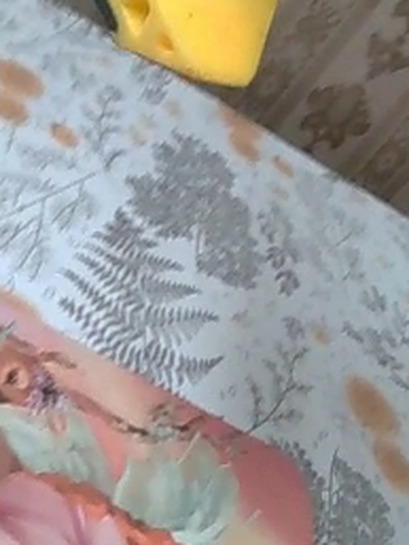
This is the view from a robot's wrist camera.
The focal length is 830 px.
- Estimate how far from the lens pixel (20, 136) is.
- roughly 0.489 m
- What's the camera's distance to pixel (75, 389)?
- roughly 0.256 m
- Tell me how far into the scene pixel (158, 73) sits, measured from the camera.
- roughly 0.666 m
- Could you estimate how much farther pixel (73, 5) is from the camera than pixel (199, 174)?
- roughly 0.147 m
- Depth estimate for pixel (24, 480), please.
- roughly 0.225 m
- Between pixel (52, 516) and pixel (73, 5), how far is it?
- roughly 0.604 m
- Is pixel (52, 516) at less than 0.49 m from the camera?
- yes
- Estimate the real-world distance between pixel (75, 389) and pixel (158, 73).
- roughly 0.456 m
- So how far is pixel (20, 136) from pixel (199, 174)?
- roughly 0.148 m
